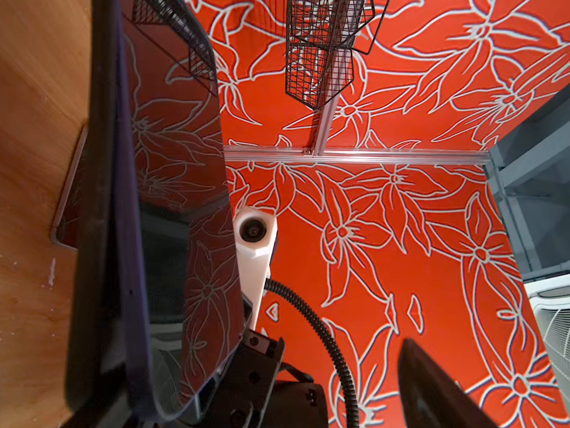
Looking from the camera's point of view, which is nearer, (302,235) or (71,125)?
(71,125)

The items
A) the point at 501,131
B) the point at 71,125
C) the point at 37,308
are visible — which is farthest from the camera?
the point at 501,131

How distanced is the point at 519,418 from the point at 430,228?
0.436m

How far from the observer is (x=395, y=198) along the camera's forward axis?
0.872 meters

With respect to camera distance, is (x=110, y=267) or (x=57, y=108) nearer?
(x=110, y=267)

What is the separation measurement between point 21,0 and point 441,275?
0.937m

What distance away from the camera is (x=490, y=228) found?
85.1 centimetres

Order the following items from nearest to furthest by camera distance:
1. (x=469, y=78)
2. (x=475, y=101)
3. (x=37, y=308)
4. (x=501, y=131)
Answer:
(x=37, y=308) → (x=469, y=78) → (x=475, y=101) → (x=501, y=131)

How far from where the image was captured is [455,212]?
0.864 m

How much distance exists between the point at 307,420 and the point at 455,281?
0.724m

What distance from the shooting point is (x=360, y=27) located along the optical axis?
1.638ft

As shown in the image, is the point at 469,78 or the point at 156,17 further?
the point at 469,78

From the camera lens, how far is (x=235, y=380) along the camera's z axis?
0.164 m

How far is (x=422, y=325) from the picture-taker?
29.58 inches

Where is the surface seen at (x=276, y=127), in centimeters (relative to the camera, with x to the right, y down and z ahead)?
(-2.4, -23.5, 79.9)

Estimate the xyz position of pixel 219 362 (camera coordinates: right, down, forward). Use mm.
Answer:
(-26, 55, 115)

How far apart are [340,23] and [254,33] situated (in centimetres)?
16.8

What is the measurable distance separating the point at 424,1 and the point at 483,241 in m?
0.634

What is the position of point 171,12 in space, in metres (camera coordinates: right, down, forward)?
(-0.038, -0.064, 0.090)

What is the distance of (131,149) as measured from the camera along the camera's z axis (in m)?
0.073

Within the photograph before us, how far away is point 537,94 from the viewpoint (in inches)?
27.05

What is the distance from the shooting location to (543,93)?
0.683 m

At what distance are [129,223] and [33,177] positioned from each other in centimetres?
29.6
